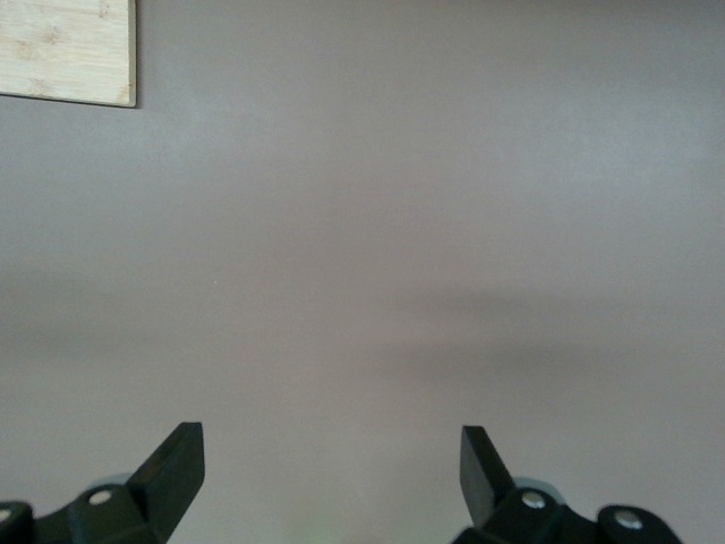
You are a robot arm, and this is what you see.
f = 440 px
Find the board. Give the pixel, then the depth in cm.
x=68, y=50, 48.3 cm

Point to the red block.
Not in frame

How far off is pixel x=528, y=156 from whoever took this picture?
55.3 cm

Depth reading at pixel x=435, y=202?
55.7 cm

